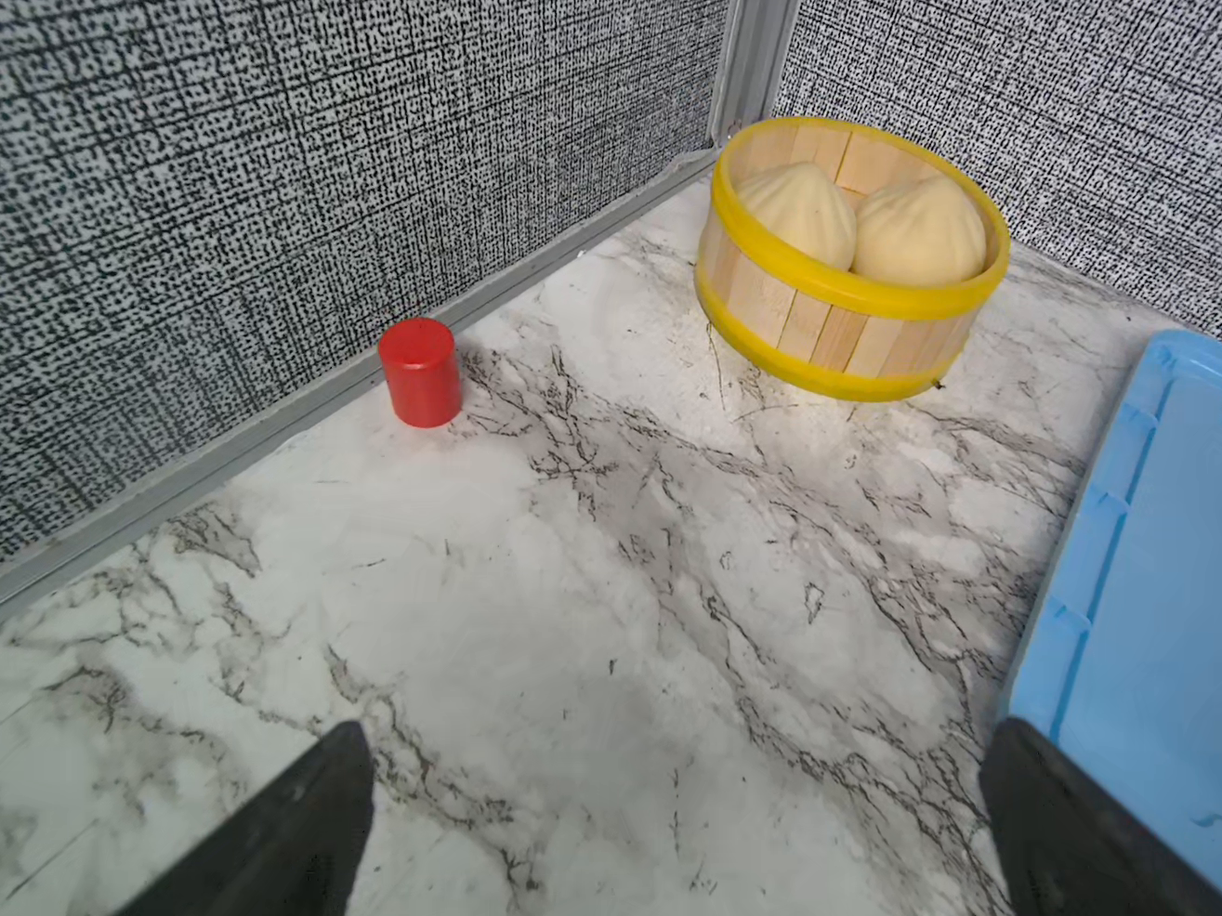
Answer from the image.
### Suppose the right arm holds the red cup and the left arm holds the yellow steamer basket at (856, 337), each across its width. Which arm has its fingers closer together, right arm or left arm?
right arm

### Which one is the better candidate to be covered up by placing the other over it, the yellow steamer basket at (856, 337) or the red cup?
the red cup

